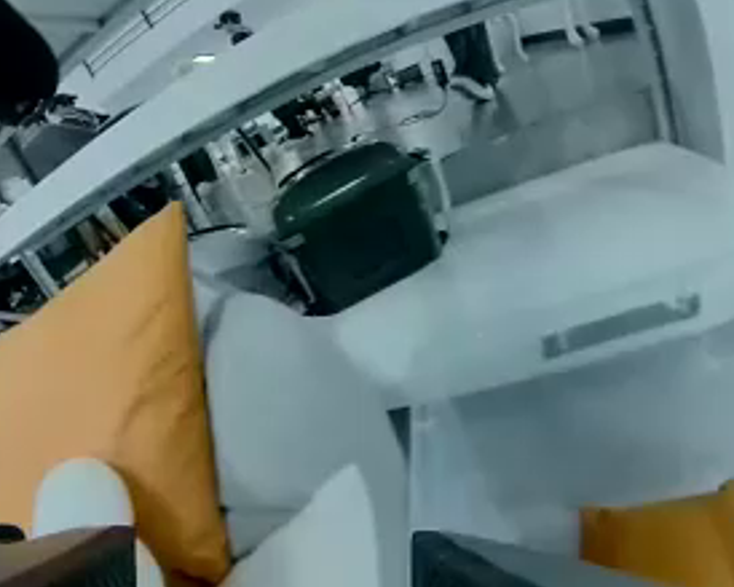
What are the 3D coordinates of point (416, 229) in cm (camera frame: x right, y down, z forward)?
(9.5, -12.2, 78.9)

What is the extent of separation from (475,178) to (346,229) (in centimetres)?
44.1

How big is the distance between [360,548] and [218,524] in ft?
0.51

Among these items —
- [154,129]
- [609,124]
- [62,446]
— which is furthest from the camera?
[609,124]

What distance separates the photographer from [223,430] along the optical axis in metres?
0.34

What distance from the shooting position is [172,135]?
0.41 metres

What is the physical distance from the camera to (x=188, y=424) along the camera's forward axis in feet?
1.10

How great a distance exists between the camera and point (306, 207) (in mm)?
723

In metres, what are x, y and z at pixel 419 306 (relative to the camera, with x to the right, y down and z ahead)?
(0.091, 0.023, 0.724)

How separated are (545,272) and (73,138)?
187.8cm

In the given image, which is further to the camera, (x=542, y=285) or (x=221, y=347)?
(x=542, y=285)

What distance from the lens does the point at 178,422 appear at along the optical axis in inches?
13.06

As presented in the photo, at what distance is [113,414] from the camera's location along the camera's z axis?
322 millimetres

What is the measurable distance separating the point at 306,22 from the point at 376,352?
46.8 centimetres

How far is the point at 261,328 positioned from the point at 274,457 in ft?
0.43

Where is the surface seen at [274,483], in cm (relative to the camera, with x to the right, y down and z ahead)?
(-7.0, 15.5, 30.1)

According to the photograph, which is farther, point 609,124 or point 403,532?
point 609,124

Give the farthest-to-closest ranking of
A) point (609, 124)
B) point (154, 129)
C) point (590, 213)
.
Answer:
point (609, 124), point (590, 213), point (154, 129)

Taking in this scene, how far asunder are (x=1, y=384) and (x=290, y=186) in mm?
599

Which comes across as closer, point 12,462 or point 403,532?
point 403,532

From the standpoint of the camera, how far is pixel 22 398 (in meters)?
0.37

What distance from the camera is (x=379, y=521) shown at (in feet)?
0.82

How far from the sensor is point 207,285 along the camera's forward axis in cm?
48.6
